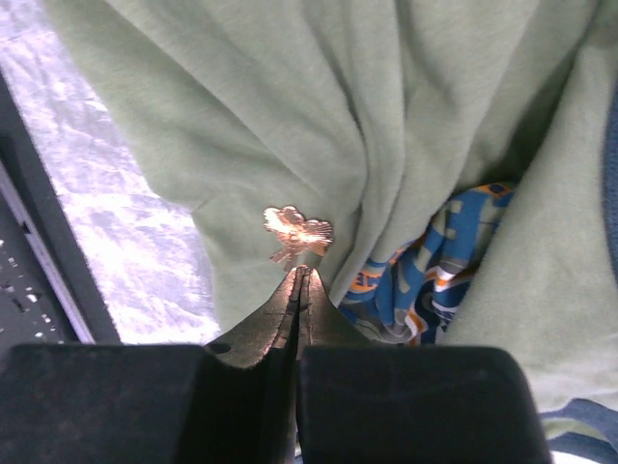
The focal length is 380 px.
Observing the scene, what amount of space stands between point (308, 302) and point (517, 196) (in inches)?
2.98

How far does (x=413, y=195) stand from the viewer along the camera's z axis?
5.20 inches

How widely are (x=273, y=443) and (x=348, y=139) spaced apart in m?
0.092

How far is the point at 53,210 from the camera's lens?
0.595 ft

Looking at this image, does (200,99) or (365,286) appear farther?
(365,286)

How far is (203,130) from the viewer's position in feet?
0.431

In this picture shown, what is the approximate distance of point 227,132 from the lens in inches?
5.22

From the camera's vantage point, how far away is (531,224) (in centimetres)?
11.9

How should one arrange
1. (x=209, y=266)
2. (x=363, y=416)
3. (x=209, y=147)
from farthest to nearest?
(x=209, y=266)
(x=209, y=147)
(x=363, y=416)

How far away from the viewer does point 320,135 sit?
12.5 centimetres

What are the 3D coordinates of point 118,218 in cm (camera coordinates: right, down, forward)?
(-9.3, -0.5, 17.7)

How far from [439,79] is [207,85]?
70 millimetres

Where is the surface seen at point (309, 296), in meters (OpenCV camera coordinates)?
(-0.002, 0.020, 0.112)

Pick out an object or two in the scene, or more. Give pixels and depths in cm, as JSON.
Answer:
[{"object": "orange-and-blue graphic", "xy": [435, 262], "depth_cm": 15.0}, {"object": "brooch", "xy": [298, 231], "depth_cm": 15.9}, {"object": "garment", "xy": [289, 97], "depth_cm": 12.0}]

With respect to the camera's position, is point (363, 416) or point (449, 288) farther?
point (449, 288)

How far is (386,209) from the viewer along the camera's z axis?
13.6cm

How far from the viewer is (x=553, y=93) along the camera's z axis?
126 millimetres
